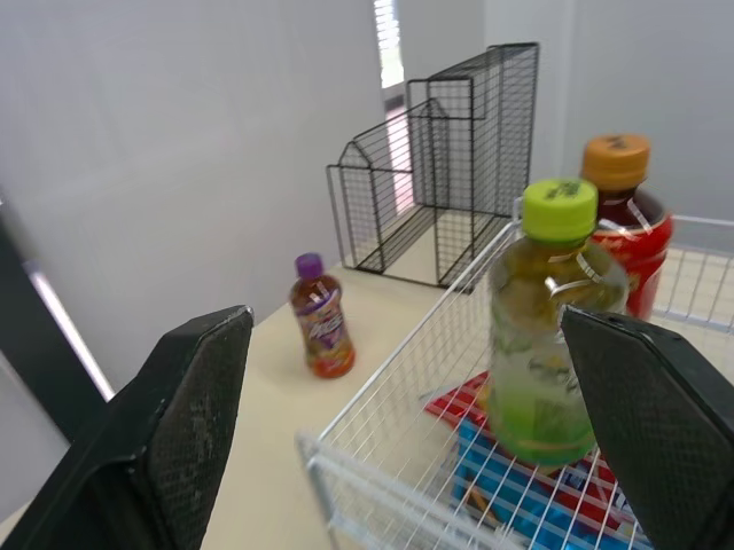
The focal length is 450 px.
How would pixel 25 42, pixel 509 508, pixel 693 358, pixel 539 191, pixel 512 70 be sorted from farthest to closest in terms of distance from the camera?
pixel 512 70 → pixel 25 42 → pixel 509 508 → pixel 539 191 → pixel 693 358

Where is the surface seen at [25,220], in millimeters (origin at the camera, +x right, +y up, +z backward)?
(-416, 70, -546)

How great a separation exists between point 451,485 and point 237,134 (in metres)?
0.622

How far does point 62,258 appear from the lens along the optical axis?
0.589 meters

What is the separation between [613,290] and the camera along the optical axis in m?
0.197

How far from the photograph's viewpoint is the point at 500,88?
78.1 centimetres

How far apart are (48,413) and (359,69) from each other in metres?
0.809

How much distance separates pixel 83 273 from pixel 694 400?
0.703 meters

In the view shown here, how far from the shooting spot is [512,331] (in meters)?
0.215

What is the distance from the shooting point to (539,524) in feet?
0.858

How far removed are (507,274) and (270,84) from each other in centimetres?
68.8

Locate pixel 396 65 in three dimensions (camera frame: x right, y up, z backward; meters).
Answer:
(0.063, 0.478, -1.015)

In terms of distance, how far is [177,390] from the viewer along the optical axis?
64 millimetres

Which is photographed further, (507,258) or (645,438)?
(507,258)

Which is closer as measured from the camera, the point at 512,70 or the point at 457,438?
the point at 457,438

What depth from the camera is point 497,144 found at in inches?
32.51

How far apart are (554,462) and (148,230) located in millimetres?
629

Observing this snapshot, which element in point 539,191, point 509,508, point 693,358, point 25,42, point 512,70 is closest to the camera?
point 693,358

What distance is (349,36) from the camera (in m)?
0.886

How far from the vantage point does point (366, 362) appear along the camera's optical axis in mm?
564

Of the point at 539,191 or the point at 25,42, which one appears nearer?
the point at 539,191

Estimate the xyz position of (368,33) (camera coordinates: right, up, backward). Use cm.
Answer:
(0.1, 50.5, -92.9)

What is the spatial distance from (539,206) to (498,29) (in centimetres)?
90.4
